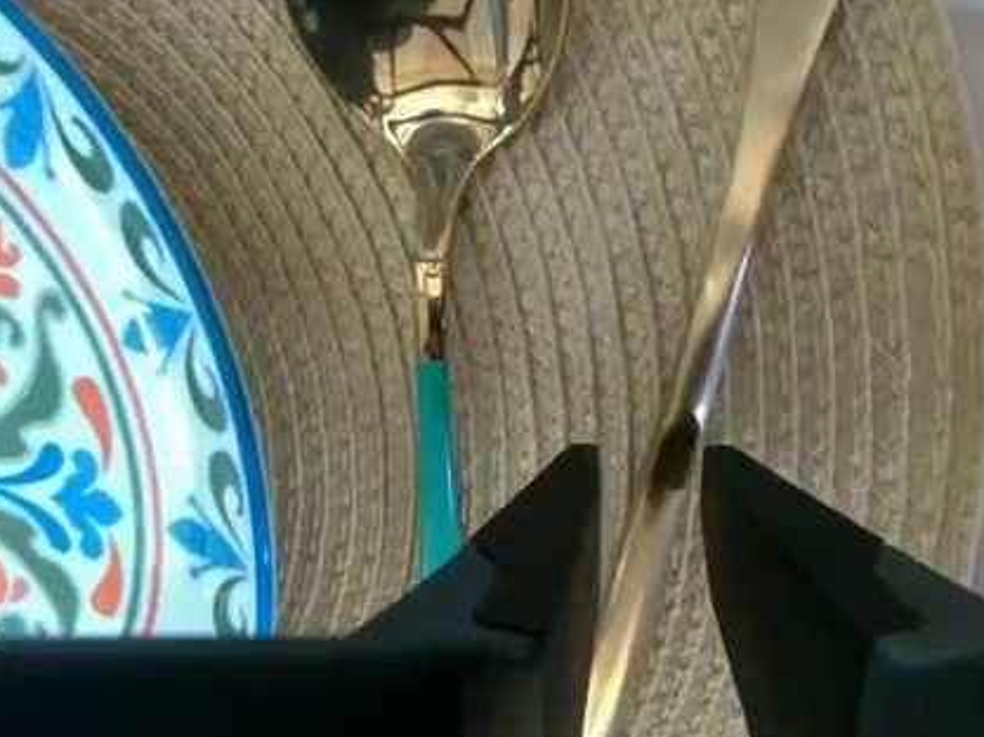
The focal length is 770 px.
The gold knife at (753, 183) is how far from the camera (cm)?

10.0 centimeters

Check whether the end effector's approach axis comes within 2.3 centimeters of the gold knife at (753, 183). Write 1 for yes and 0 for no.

0

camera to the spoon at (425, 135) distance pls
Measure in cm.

10.4 centimeters

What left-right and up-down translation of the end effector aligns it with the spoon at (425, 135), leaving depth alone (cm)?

left 3.3 centimeters; up 4.5 centimeters

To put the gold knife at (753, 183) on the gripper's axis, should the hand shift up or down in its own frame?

up

